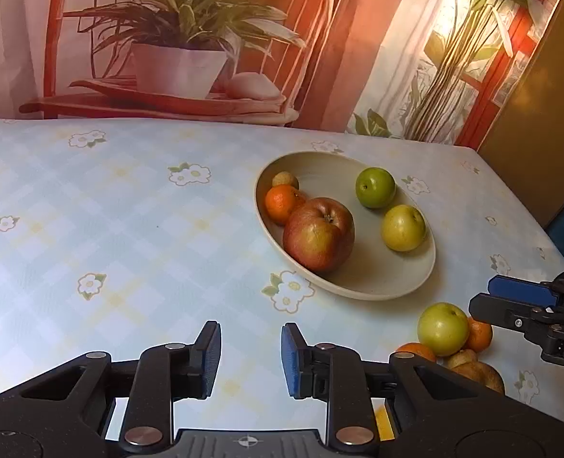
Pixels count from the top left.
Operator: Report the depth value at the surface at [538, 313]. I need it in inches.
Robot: about 6.7 in
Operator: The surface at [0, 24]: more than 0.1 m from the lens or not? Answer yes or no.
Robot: yes
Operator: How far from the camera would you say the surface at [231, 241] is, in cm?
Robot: about 31.7 cm
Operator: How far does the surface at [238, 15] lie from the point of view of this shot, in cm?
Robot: about 43.8 cm
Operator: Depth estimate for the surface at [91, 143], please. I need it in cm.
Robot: about 35.9 cm
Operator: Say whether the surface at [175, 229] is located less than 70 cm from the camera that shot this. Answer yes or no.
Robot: yes
